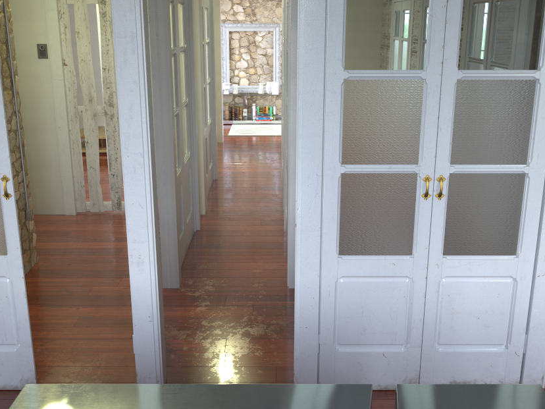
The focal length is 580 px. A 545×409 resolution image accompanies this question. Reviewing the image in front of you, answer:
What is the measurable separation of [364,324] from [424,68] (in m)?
1.27

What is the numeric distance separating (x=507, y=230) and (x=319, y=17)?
1.34 meters

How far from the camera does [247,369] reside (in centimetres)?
321

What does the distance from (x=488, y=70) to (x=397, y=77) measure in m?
0.40

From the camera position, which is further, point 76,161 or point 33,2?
point 76,161

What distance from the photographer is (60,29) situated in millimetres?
5224

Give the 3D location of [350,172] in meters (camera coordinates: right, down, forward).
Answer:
(0.36, -0.15, 2.70)

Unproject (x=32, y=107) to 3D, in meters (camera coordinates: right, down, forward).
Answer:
(-2.24, -0.90, 5.41)

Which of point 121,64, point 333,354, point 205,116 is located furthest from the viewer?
point 205,116

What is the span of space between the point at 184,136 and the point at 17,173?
4.65ft

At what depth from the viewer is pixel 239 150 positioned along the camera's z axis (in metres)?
8.55

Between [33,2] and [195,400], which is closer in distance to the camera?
[195,400]

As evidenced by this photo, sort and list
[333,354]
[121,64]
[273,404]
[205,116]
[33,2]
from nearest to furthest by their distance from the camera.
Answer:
[273,404] < [121,64] < [333,354] < [33,2] < [205,116]

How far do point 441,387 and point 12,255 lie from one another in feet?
6.66

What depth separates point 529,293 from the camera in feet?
9.42

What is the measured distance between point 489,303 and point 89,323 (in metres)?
2.36

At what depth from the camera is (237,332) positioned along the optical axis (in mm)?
3587

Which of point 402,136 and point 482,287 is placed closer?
point 402,136

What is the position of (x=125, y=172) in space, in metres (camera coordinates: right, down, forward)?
(-0.68, -0.15, 2.67)

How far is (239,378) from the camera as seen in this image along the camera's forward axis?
123 inches

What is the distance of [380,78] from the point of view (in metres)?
2.56

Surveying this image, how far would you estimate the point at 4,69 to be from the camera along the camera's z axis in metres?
3.96

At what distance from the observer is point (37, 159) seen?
5.56 meters
